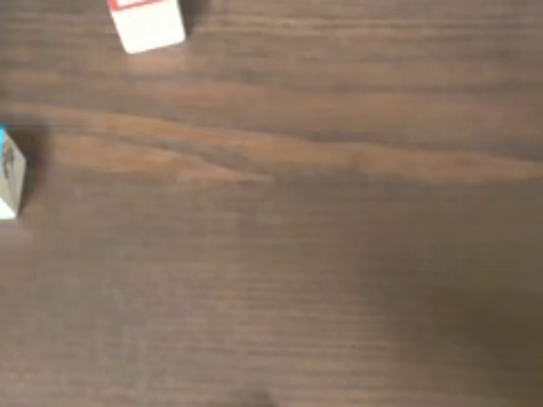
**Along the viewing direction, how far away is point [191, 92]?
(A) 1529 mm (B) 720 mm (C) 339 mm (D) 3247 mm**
C

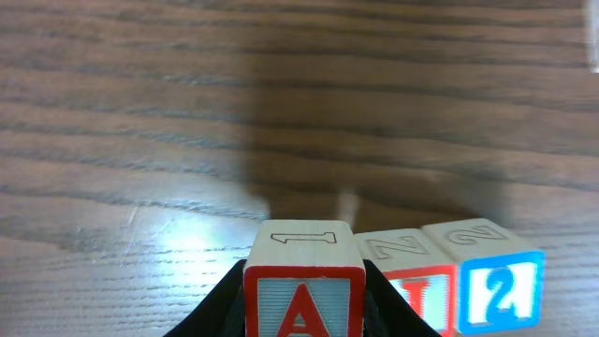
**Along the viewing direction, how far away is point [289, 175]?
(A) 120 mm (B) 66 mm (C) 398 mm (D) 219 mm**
A

